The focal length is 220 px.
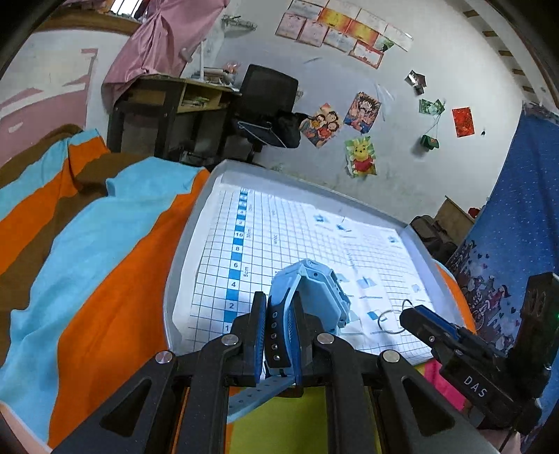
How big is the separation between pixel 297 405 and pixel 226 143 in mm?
2005

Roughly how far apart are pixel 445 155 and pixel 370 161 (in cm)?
94.2

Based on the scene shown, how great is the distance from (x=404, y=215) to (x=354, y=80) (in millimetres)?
1495

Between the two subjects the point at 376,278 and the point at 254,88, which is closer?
the point at 376,278

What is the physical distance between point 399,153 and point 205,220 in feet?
7.02

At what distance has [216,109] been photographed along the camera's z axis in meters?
1.13

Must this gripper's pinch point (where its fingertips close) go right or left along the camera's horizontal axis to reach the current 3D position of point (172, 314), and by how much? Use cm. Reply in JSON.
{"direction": "left", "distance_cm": 6.2}

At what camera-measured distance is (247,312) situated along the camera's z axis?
16.1 cm

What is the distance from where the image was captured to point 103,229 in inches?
8.39

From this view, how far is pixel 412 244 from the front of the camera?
330 mm

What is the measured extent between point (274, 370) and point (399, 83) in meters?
2.24

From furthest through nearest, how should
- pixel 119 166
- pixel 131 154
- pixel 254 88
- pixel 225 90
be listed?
pixel 254 88 → pixel 225 90 → pixel 131 154 → pixel 119 166

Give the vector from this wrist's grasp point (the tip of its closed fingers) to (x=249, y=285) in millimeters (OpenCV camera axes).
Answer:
(-22, 1, 48)

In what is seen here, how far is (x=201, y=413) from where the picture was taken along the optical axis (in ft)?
0.13

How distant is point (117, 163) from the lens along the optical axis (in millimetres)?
416

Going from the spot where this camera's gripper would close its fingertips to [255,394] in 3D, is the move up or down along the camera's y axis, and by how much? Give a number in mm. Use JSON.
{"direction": "down", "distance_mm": 26}

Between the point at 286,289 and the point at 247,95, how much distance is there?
1628 mm

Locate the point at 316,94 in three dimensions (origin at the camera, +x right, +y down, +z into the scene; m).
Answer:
(0.346, -1.279, 1.503)

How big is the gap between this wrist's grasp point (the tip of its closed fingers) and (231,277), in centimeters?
6.0

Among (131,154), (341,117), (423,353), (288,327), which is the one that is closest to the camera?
(288,327)

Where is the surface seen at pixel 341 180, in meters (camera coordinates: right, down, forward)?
(0.633, -0.602, 1.944)

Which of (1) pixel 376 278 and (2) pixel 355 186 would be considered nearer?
(1) pixel 376 278

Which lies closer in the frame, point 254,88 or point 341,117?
point 254,88

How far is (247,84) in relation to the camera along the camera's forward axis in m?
1.27

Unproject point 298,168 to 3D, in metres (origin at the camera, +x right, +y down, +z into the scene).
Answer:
(0.213, -0.701, 1.917)

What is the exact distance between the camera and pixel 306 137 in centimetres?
174.1

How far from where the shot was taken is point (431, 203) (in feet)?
6.34
